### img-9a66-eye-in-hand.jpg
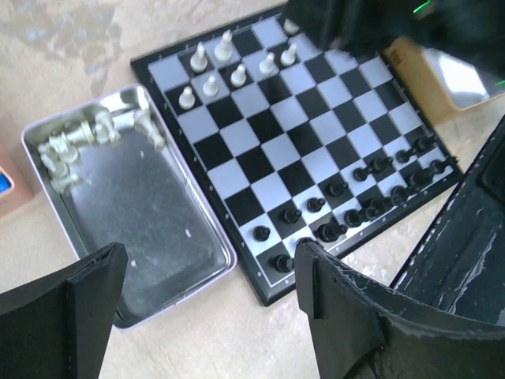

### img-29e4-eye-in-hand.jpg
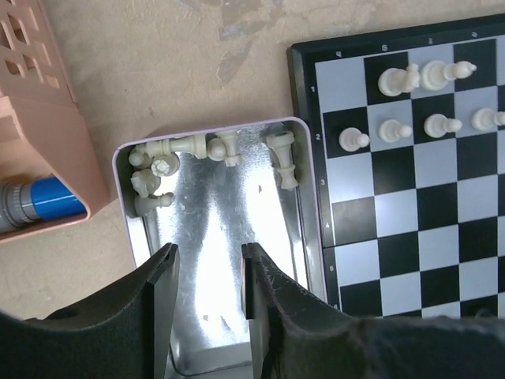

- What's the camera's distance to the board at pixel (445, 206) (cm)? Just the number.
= 25.7
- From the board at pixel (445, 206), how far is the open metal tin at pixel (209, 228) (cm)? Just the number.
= 17.4
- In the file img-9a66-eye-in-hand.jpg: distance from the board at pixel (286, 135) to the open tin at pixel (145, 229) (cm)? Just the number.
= 17.6
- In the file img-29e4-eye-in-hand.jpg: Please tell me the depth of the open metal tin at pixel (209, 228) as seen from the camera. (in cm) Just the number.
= 24.9
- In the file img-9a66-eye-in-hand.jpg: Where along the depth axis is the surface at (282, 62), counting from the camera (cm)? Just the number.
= 38.3
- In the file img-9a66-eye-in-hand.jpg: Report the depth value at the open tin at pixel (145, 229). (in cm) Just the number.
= 32.2
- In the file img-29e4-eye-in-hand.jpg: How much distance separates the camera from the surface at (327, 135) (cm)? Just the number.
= 23.5
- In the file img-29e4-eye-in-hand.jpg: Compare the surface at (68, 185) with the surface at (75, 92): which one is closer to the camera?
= surface at (68, 185)
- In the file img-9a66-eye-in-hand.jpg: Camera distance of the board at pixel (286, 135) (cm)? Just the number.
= 36.5
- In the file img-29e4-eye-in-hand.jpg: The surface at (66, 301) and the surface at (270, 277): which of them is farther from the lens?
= surface at (66, 301)
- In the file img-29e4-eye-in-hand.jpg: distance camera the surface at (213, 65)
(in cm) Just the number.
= 23.2
